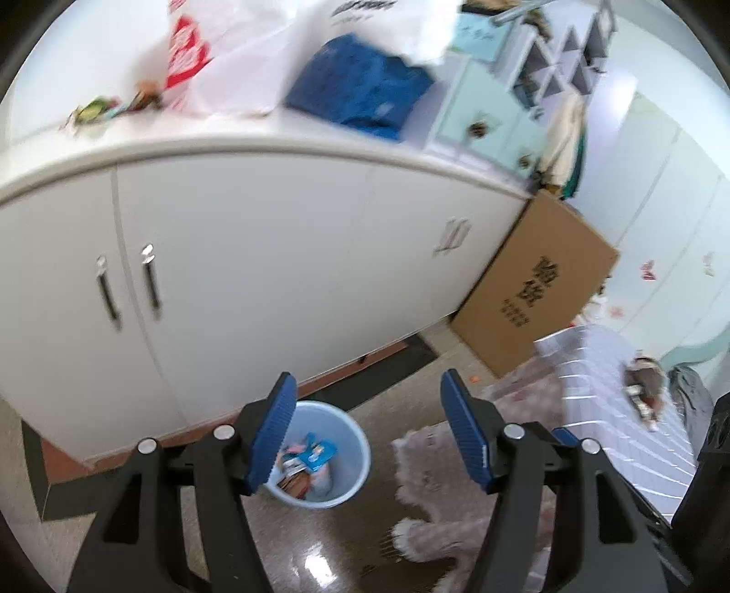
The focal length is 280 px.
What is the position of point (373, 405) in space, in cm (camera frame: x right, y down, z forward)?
(2.2, 35.8, 95.3)

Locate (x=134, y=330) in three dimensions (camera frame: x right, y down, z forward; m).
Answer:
(-0.363, 0.039, 0.326)

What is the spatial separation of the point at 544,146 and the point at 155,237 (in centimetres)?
137.7

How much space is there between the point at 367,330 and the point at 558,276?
32.02 inches

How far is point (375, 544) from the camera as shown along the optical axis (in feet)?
1.934

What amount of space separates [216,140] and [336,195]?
21.4 cm

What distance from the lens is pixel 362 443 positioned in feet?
1.862

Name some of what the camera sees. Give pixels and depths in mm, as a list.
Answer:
- blue pack (361, 87): 445 mm
- cardboard box (534, 292): 1049 mm
- pale blue bin (351, 440): 590 mm
- fluffy rug (438, 456): 440 mm

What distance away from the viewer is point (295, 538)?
548mm

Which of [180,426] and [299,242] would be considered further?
[180,426]

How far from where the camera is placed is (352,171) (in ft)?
1.324

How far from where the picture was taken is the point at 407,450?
0.514 meters

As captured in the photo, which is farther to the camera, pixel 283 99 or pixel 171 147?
pixel 283 99

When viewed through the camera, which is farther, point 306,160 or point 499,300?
point 499,300

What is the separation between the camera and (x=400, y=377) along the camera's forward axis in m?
1.089

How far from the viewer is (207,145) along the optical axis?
242mm

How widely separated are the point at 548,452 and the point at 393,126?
2.311 ft

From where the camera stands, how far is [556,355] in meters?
0.367
